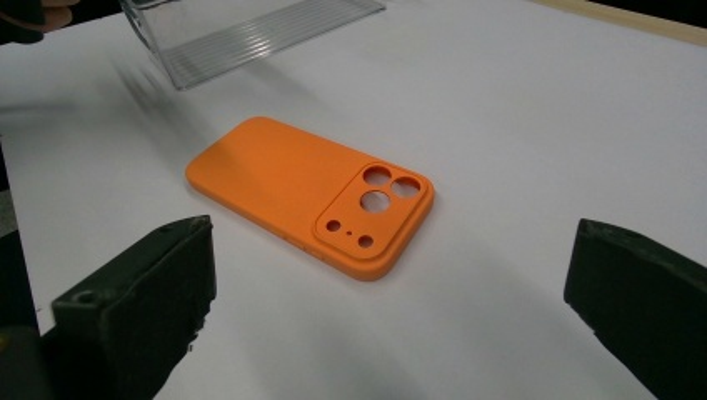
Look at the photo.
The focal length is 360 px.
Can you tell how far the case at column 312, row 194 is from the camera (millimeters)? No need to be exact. 213
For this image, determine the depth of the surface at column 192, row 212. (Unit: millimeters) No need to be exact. 228
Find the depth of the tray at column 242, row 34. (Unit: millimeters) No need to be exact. 401
